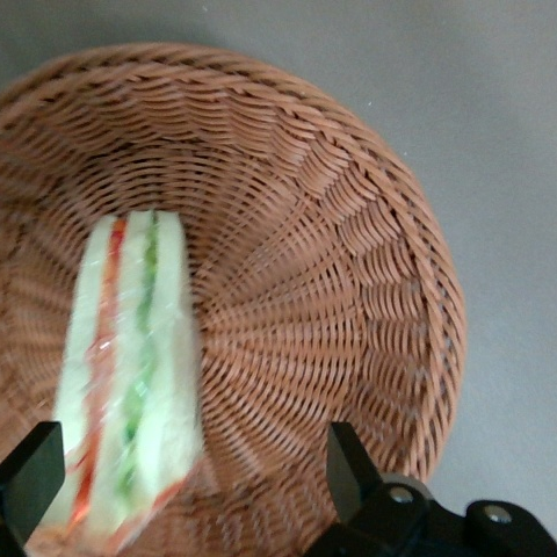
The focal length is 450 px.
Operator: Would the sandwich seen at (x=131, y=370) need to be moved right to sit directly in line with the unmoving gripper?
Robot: Yes.
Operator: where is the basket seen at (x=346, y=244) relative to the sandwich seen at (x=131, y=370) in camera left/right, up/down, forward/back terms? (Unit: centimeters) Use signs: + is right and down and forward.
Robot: 10, -6, 5
